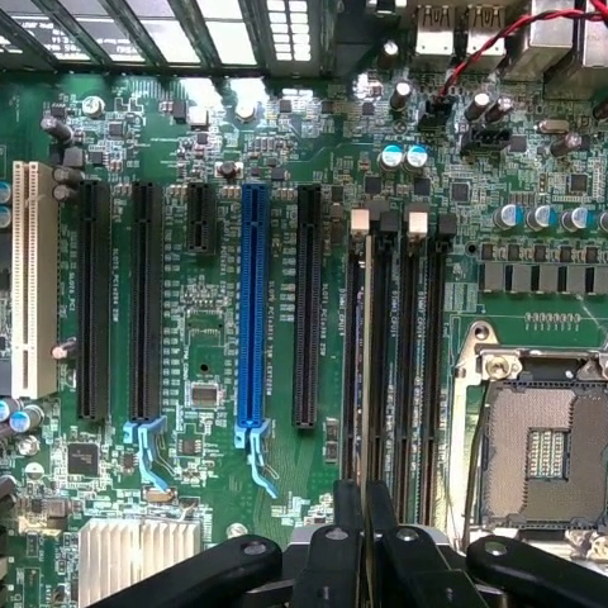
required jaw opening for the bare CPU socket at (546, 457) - 48 millimetres.
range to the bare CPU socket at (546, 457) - 195 millimetres.
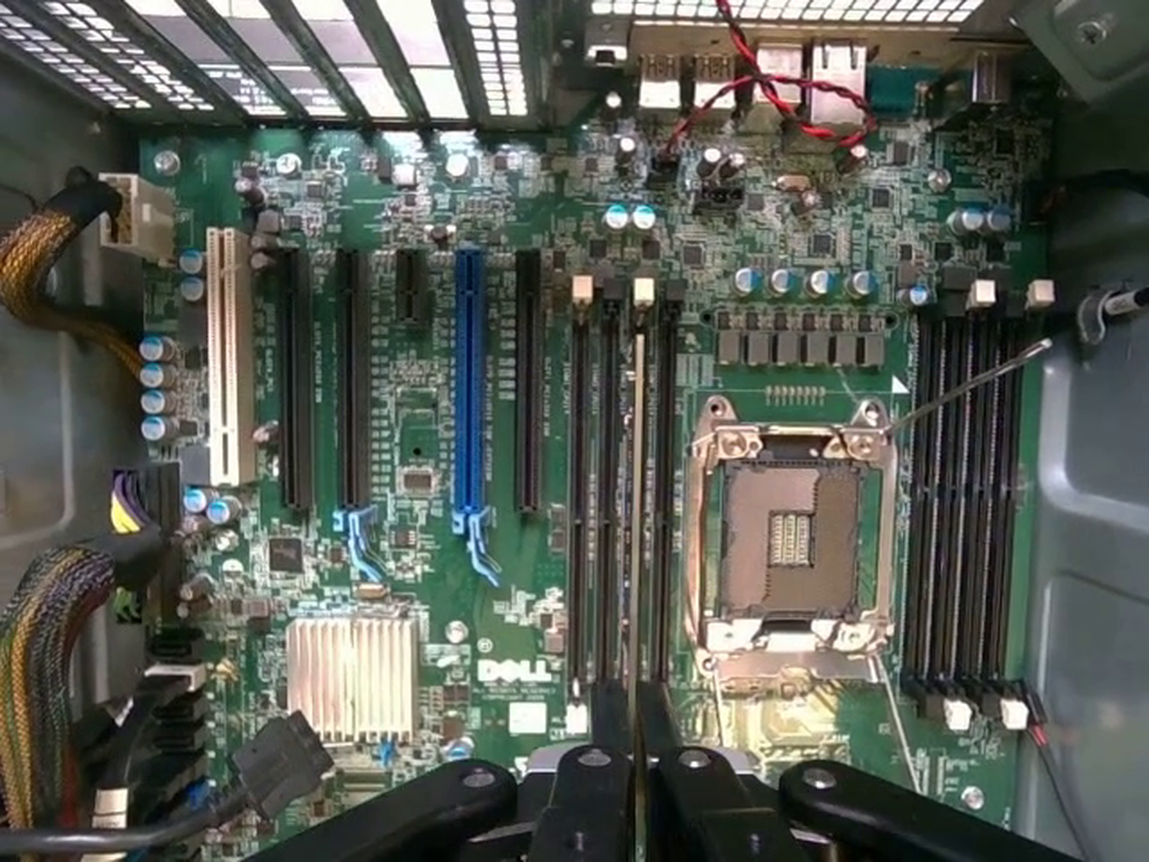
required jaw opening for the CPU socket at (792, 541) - 77 millimetres.
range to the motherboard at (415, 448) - 252 millimetres.
